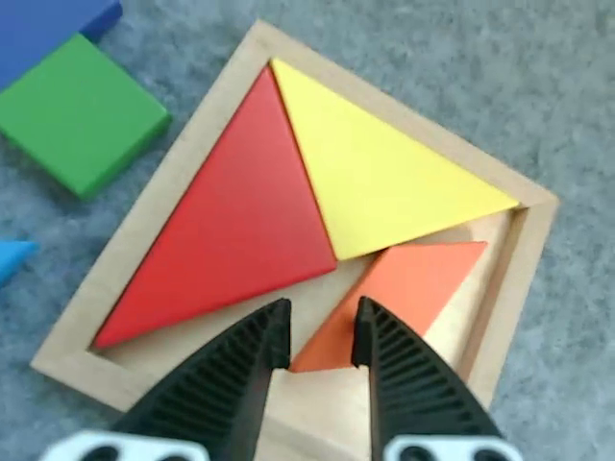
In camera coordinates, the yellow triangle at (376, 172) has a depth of 14 cm.
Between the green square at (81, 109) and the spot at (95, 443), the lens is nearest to the spot at (95, 443).
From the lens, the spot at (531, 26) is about 18 cm away.
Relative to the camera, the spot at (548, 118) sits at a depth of 18 cm.
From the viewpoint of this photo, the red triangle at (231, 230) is 13 cm away.
